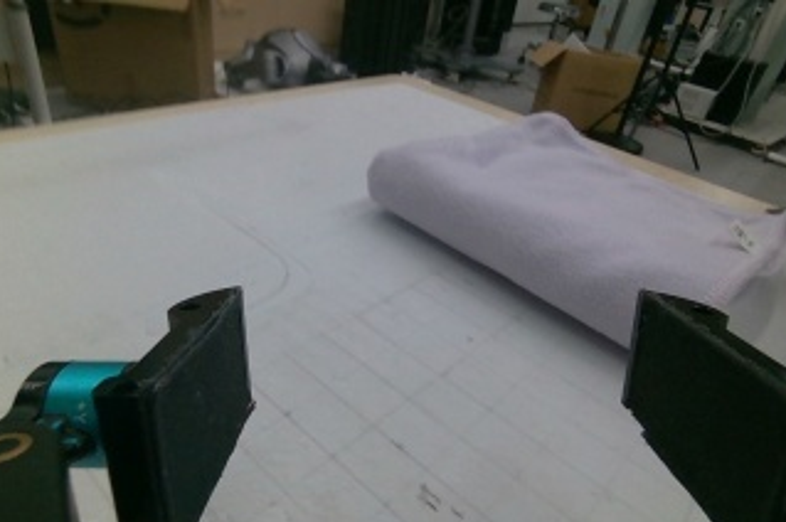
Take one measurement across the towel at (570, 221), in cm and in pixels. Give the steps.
Actual span ≈ 18.1 cm
Endpoints: (395, 148), (738, 292)
Span in pixels = sqrt((738 - 395)^2 + (292 - 148)^2) = 372 px
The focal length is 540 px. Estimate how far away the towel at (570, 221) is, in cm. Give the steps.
Depth = focal length * actual span / span in pixels = 540 * 18.1 / 372 = 26.3 cm
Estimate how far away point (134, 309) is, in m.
0.222
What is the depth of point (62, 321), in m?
0.211
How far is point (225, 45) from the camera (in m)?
2.602
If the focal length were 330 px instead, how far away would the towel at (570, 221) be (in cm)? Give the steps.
Depth = focal length * actual span / span in pixels = 330 * 18.1 / 372 = 16.1 cm
